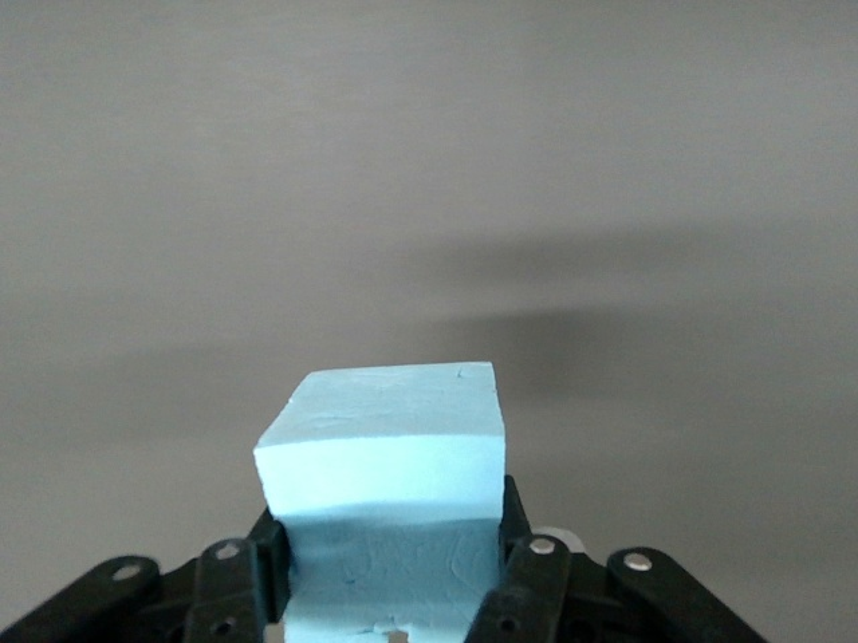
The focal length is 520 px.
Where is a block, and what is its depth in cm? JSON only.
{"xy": [380, 461], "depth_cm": 11.6}
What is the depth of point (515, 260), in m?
0.360
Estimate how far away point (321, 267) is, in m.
0.360
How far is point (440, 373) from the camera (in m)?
0.153
